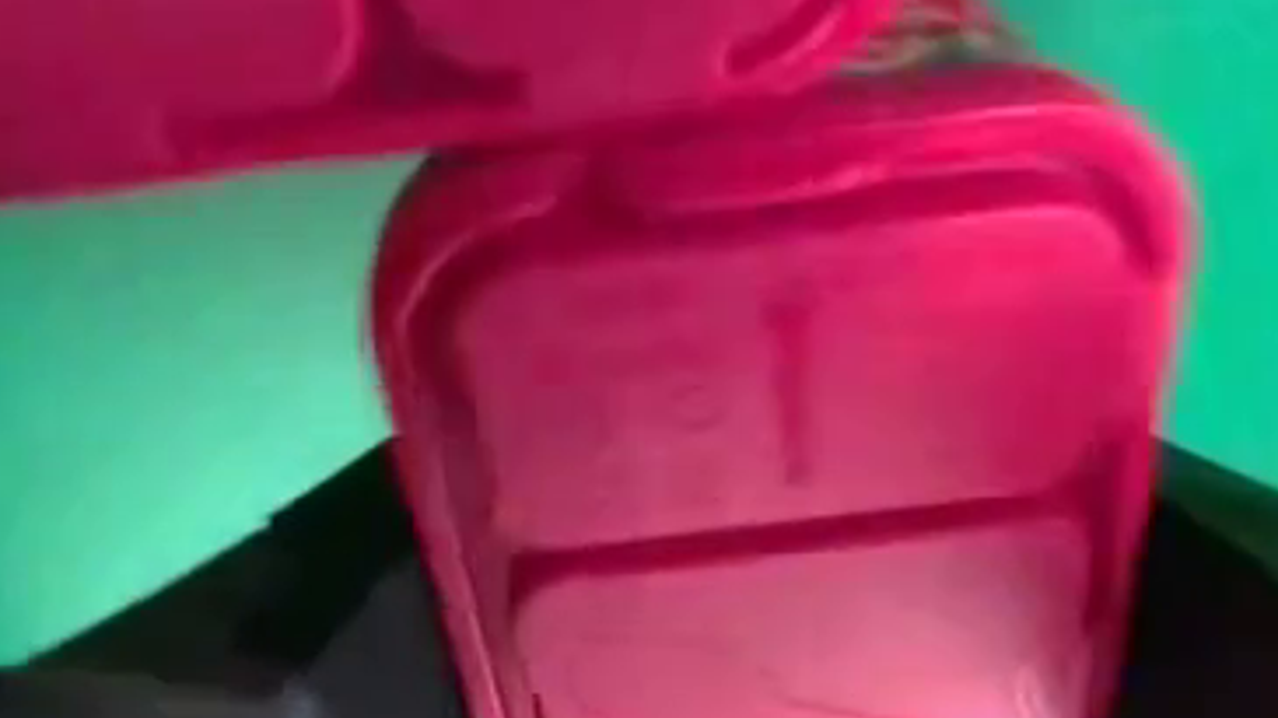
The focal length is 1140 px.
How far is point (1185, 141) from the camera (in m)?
0.155
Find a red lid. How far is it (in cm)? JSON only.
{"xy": [772, 330], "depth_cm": 6.6}
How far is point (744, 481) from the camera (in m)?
0.071
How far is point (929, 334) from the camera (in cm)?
6.7
